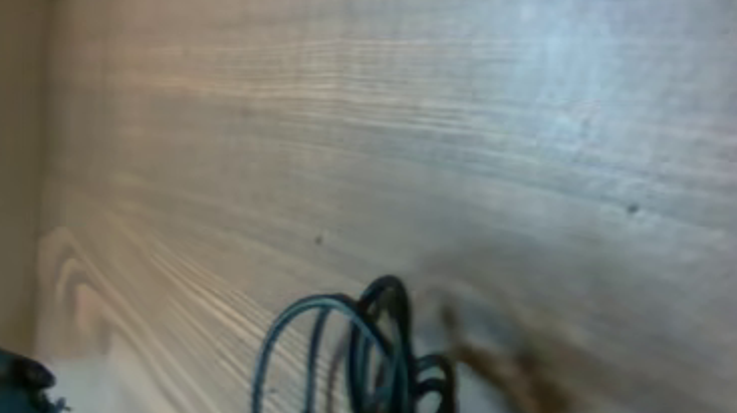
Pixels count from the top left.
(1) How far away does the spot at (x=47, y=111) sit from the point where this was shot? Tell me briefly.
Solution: Roughly 842 mm from the viewpoint.
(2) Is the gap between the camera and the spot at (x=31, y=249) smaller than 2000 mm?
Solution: yep
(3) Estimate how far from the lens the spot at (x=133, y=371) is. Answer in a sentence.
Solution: It's roughly 580 mm from the lens.
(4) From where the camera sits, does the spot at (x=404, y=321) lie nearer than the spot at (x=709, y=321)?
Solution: nope
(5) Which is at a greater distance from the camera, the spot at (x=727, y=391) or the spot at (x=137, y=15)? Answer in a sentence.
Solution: The spot at (x=137, y=15) sits farther back.
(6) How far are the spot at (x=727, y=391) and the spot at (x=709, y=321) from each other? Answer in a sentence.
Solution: The distance is about 21 mm.
